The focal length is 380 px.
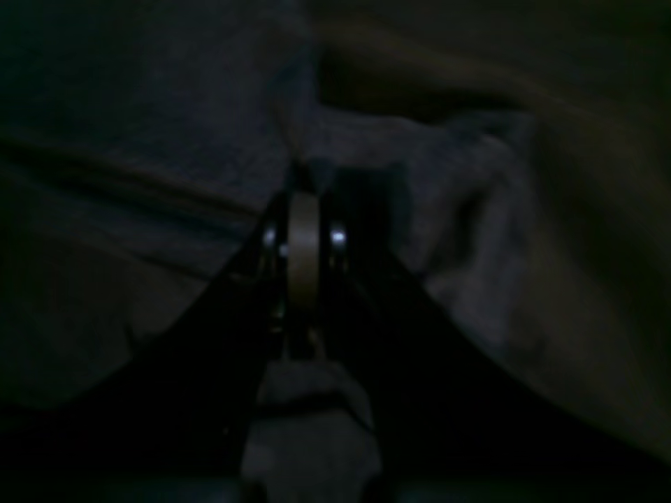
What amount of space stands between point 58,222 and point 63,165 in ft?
0.079

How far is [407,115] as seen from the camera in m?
0.139

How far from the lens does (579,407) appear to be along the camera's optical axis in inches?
7.16

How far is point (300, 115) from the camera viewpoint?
5.24 inches

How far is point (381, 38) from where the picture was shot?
13.0 cm

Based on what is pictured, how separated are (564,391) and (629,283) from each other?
55 mm

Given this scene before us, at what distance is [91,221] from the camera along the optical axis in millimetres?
144

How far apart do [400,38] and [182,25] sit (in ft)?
0.241

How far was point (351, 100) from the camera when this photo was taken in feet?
0.446

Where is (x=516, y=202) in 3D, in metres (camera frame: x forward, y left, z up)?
(0.149, -0.068, 0.019)

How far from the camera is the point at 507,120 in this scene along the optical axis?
0.458 feet

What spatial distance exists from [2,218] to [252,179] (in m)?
0.104

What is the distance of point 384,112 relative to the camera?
0.452 ft

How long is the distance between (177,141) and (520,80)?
4.81 inches

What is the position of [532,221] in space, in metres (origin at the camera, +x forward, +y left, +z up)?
(0.152, -0.075, 0.012)

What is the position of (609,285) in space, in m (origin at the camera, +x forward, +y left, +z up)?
(0.162, -0.111, -0.014)

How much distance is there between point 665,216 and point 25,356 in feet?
0.892

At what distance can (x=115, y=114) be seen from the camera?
5.21 inches
